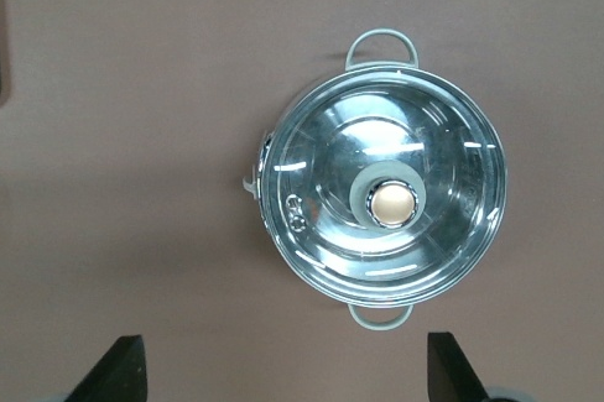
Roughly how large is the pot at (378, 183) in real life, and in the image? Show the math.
Real size ≈ 24.4 cm
Edge pixels: (296, 272), (470, 98)
Size in the image = sqrt((470 - 296)^2 + (272 - 98)^2) = 246 px
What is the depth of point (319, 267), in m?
0.50
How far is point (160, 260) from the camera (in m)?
0.61
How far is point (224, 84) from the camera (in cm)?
58.0
